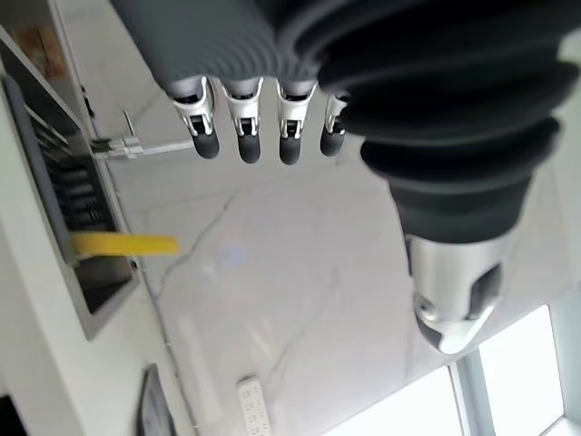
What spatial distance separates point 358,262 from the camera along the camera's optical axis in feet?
3.118

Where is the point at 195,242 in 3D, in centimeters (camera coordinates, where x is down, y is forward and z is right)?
(2.3, 77.3, -27.5)

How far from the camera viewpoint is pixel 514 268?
119.1 centimetres

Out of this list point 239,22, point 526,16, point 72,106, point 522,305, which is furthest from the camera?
point 522,305

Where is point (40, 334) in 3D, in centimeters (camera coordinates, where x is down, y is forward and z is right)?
(8.3, 23.5, -21.2)

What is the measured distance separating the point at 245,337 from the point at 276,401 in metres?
0.212

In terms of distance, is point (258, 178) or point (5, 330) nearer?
point (5, 330)

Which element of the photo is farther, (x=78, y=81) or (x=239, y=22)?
(x=78, y=81)

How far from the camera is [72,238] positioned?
1.128ft

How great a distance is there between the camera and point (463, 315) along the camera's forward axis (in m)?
0.108

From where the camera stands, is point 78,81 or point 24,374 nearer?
point 24,374

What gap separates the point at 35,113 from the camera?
0.445 metres

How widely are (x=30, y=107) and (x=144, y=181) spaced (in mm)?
310

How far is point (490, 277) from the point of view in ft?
0.307

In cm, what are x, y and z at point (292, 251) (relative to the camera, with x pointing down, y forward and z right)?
(5.1, 87.1, -1.3)

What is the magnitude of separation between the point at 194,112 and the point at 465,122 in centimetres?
13.0

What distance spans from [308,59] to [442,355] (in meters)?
1.243

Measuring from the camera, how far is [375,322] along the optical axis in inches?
38.00

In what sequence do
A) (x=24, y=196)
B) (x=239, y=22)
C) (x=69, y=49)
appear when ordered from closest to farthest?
(x=239, y=22) < (x=24, y=196) < (x=69, y=49)

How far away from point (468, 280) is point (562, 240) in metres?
1.662

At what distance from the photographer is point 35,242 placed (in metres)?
0.264

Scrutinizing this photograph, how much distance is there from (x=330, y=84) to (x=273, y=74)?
0.021m

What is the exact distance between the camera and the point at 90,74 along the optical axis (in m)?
0.702
